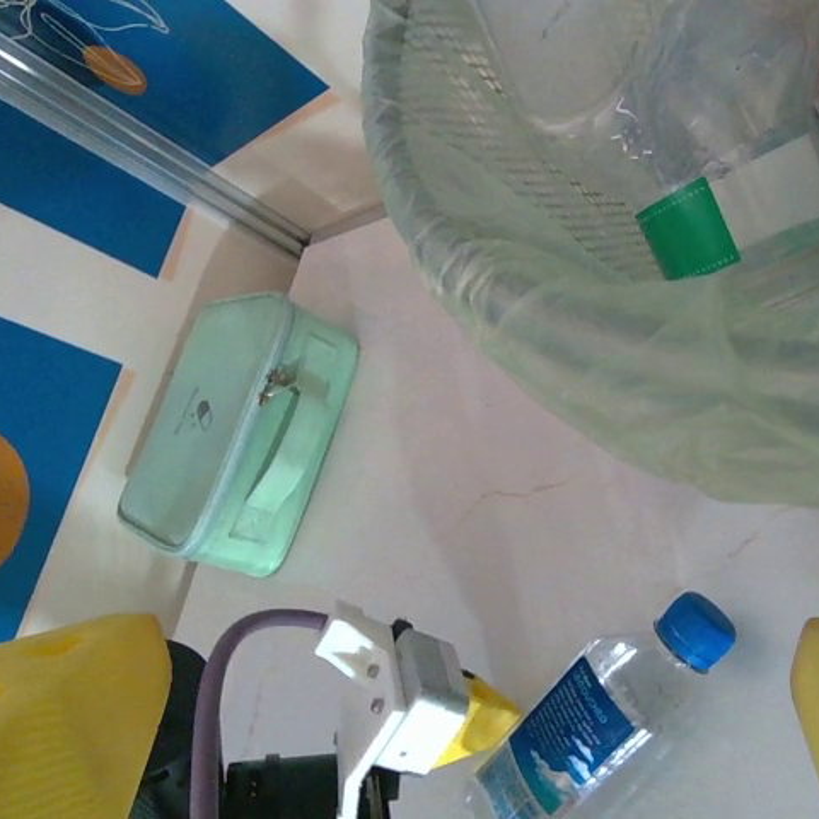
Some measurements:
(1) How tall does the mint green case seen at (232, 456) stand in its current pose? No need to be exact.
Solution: around 0.09 meters
